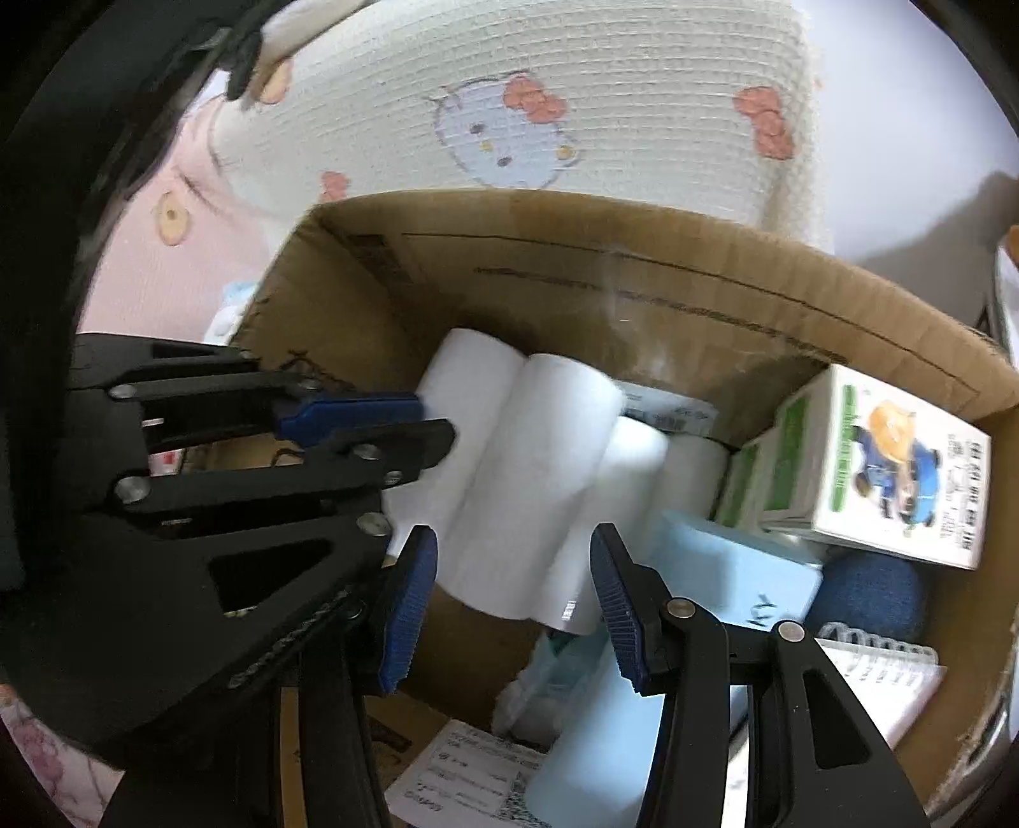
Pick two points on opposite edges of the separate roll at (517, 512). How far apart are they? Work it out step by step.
True size ≈ 10.8 cm
Edge pixels: (475, 608), (583, 364)
Size in pixels = √((583 - 475)² + (608 - 364)²) = 267 px
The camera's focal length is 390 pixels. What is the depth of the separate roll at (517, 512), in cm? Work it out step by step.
Depth = focal length · true size / size in pixels = 390 · 10.8 / 267 = 15.8 cm
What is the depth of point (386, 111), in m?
0.204
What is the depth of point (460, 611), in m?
0.235
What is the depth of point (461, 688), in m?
0.219
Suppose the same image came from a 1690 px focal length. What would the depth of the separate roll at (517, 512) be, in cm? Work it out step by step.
Depth = focal length · true size / size in pixels = 1690 · 10.8 / 267 = 68.4 cm
